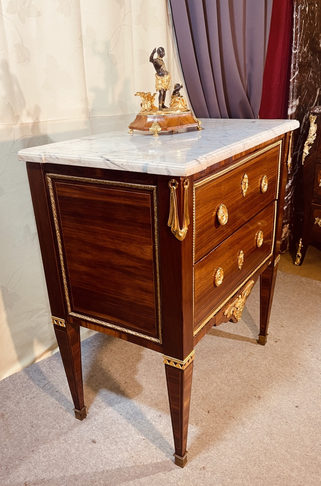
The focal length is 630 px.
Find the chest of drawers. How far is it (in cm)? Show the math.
Location: (159, 239)
Edges: (65, 367), (252, 120)
Size in the image = √((252 − 65)² + (367 − 120)²) = 310 px
Actual size ≈ 95.6 cm
Depth = focal length × actual size ÷ size in the image = 630 × 95.6 ÷ 310 = 194.3 cm
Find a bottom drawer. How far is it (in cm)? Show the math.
Location: (232, 264)
Edges: (194, 328), (274, 202)
Size in the image = √((274 − 194)² + (328 − 202)²) = 149 px
Actual size ≈ 49.7 cm
Depth = focal length × actual size ÷ size in the image = 630 × 49.7 ÷ 149 = 210.1 cm
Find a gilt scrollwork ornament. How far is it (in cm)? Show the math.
Location: (175, 211)
Edges: (174, 179), (179, 240)
Size in the image = √((179 − 174)² + (240 − 179)²) = 61 px
Actual size ≈ 16.8 cm
Depth = focal length × actual size ÷ size in the image = 630 × 16.8 ÷ 61 = 173.5 cm
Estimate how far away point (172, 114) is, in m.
2.105
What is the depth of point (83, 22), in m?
2.427
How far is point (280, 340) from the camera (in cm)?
269.9
